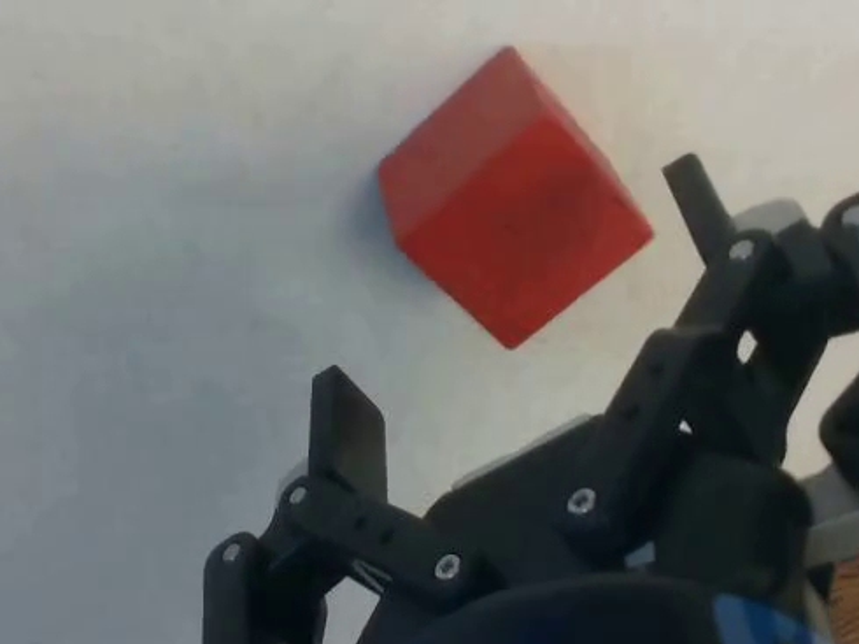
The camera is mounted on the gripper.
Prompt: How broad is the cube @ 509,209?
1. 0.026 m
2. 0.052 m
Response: 2

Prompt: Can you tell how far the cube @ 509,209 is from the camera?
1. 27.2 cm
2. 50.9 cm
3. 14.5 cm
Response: 1

